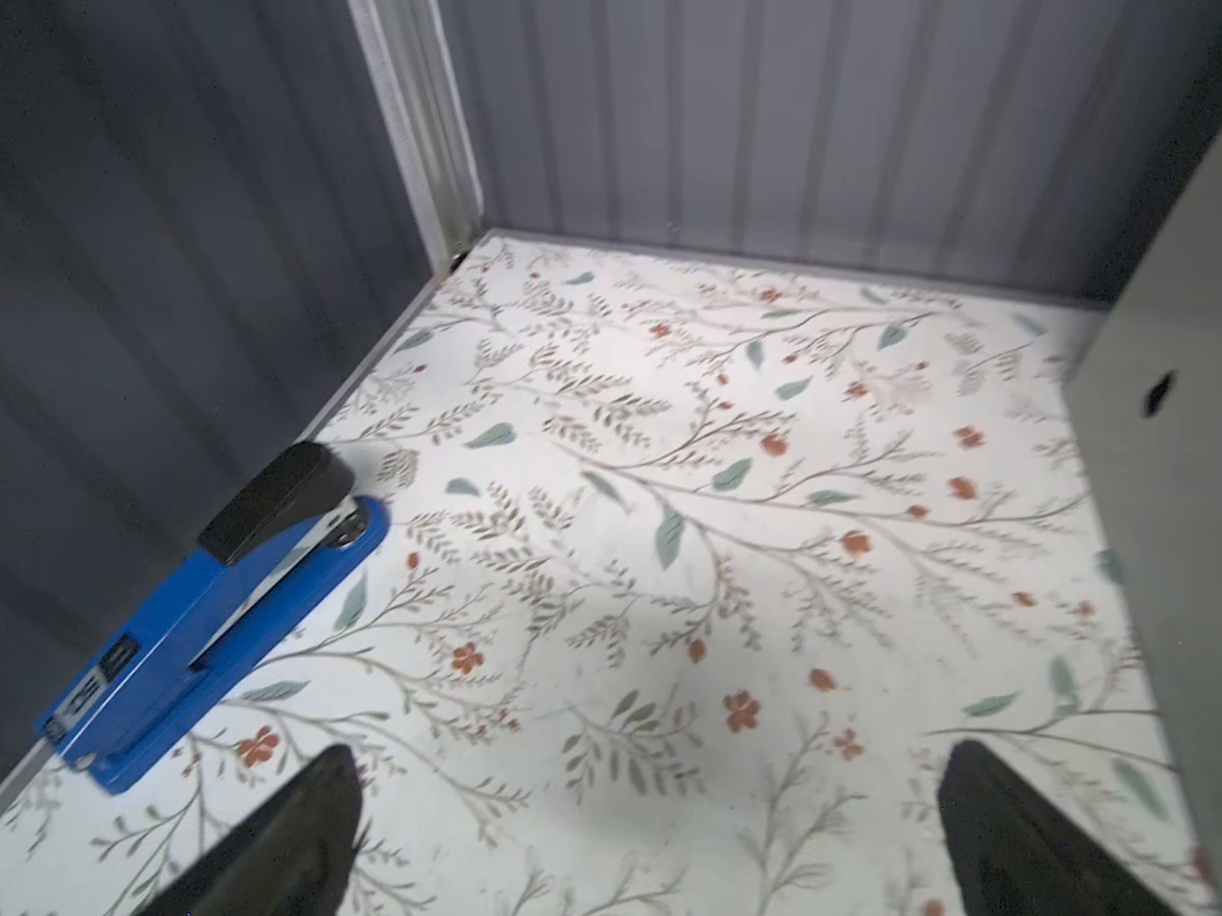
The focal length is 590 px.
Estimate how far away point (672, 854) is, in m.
0.226
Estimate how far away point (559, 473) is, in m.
0.351
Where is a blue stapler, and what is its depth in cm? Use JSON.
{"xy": [294, 531], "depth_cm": 27.9}
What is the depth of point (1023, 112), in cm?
40.6
